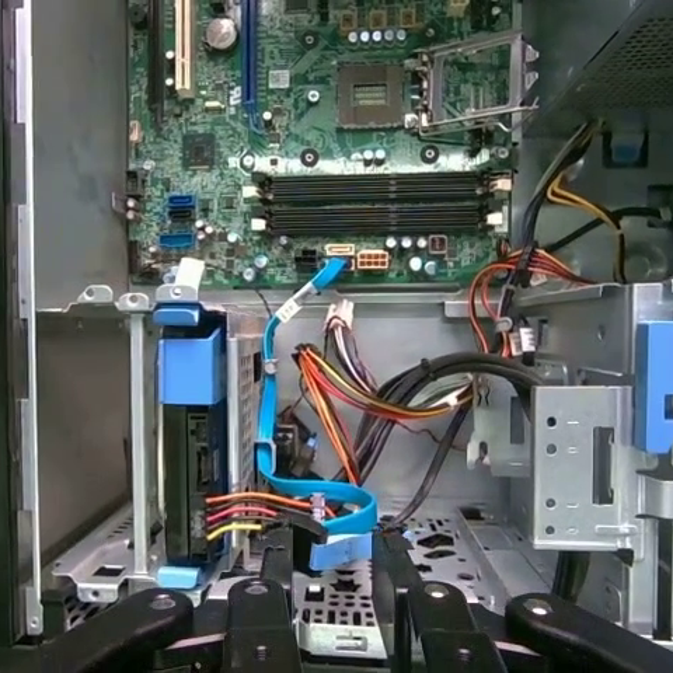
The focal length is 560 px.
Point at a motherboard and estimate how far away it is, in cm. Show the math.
Position in the image: (307, 132)
Edge pixels: (131, 144), (512, 144)
Size in the image = 512 - 131 = 381 px
True size: about 24.6 cm
Distance from the camera = focal length * true size / size in the image = 560 * 24.6 / 381 = 36.2 cm
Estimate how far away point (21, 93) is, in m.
0.22
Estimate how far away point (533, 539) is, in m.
0.21
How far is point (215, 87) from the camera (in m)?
0.36
